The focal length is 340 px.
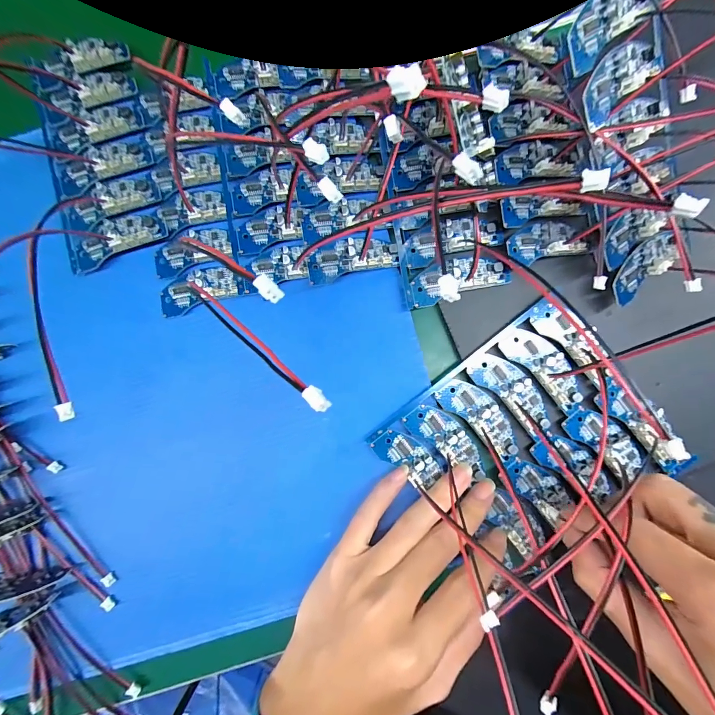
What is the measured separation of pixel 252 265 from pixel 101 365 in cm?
12.1

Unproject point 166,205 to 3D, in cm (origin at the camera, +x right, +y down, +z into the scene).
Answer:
(-12.7, -10.1, 22.7)

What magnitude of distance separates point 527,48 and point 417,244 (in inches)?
5.54

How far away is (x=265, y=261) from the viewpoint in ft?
0.723

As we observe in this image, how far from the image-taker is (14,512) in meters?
0.210

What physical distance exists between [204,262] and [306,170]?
0.089 meters

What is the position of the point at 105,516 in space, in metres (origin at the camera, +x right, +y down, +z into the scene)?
(-0.174, 0.109, 0.235)

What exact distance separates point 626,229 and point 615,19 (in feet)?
0.332

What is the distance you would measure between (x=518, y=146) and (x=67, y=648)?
0.440m

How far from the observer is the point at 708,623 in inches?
4.95

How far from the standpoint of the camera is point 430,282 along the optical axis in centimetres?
22.1

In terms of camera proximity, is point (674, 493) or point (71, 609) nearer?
point (674, 493)

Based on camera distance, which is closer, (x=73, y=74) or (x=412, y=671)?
(x=412, y=671)

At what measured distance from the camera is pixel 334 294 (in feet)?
0.755

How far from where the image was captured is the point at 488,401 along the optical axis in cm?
21.8

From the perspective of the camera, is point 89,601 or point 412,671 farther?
point 89,601

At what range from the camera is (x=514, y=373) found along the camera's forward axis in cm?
21.9

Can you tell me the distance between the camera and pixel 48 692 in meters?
0.219

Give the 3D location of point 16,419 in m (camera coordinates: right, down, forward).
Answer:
(-0.221, 0.040, 0.222)

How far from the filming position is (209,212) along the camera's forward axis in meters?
0.223

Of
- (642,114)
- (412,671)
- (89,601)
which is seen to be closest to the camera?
(412,671)

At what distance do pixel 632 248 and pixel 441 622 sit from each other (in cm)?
24.1

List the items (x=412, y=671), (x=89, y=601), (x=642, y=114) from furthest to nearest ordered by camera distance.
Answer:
(x=89, y=601)
(x=642, y=114)
(x=412, y=671)
